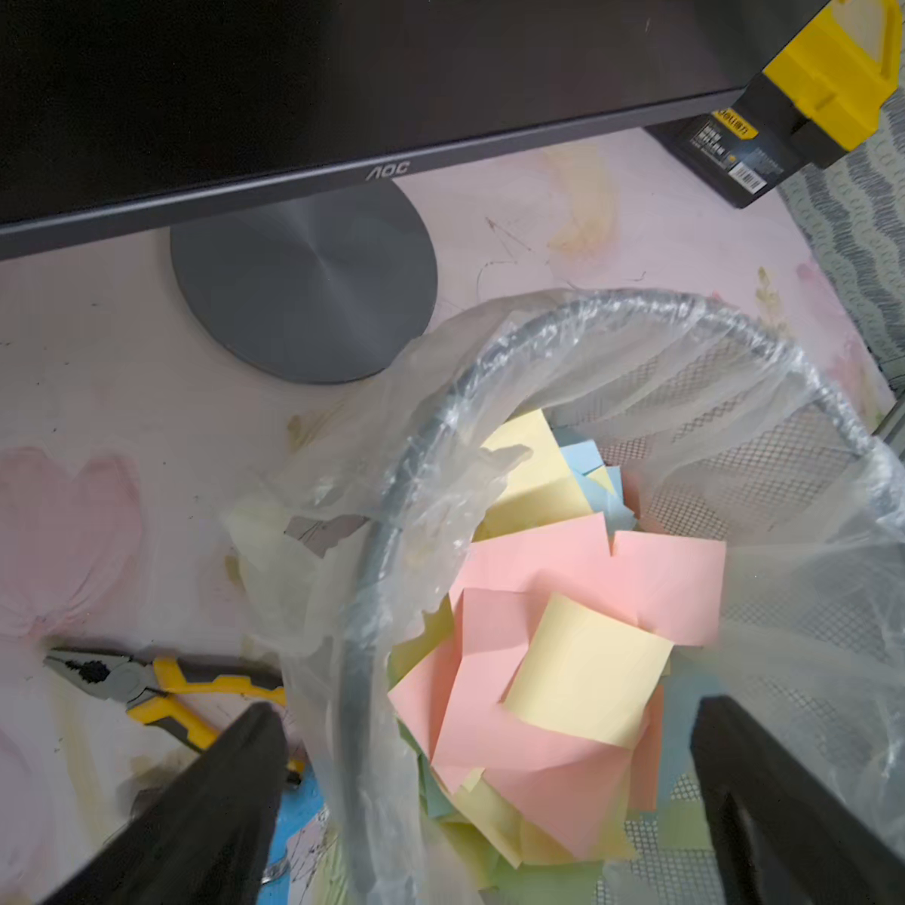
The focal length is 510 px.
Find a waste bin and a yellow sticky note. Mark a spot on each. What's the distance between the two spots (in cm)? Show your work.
Waste bin: pixel (750, 460), depth ≈ 23.7 cm
Yellow sticky note: pixel (588, 673), depth ≈ 22.6 cm
Difference in the image plane ≈ 11.7 cm
Depth difference = 23.7 - 22.6 = 1.1 cm
Total distance = √(difference in the image plane² + depth difference²) = √(11.7² + 1.1²) = 11.8 cm
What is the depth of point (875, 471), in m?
0.20
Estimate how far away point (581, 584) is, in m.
0.23
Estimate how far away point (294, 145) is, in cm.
20.1
